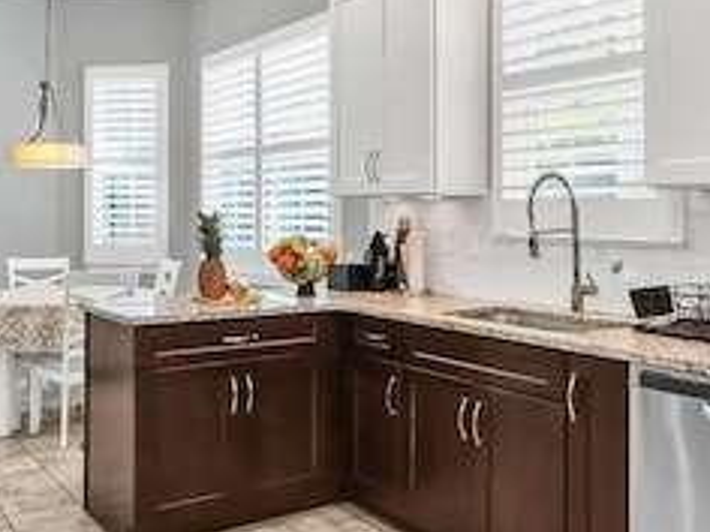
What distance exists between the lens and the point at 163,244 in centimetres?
700

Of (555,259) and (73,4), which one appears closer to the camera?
(555,259)

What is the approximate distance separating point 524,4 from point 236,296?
69.7 inches

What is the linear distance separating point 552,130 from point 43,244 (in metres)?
4.66

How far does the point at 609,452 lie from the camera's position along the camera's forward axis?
2.63m

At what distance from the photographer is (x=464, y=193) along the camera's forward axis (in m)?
3.86

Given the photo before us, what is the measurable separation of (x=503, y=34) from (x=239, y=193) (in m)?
2.90

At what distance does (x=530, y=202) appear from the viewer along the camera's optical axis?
352 centimetres

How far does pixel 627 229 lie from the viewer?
326cm

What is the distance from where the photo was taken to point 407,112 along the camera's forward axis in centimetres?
390

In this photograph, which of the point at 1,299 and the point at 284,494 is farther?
the point at 1,299

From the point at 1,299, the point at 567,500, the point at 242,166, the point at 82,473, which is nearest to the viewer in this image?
the point at 567,500

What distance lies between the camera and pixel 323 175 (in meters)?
5.32

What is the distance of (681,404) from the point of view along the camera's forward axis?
7.79 feet

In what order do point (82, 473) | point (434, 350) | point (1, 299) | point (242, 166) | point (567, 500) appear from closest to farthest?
point (567, 500)
point (434, 350)
point (82, 473)
point (1, 299)
point (242, 166)

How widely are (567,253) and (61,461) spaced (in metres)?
2.80

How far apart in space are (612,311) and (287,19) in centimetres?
310

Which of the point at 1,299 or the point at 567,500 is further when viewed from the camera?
the point at 1,299

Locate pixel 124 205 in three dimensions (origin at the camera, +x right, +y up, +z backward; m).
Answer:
(-1.80, 0.50, -6.97)

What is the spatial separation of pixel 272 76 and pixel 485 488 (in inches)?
137

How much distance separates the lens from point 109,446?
3624 mm

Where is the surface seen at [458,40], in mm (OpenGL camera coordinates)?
(460, 999, -3778)

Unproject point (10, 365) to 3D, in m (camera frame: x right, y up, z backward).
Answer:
(-1.93, -0.54, -5.08)
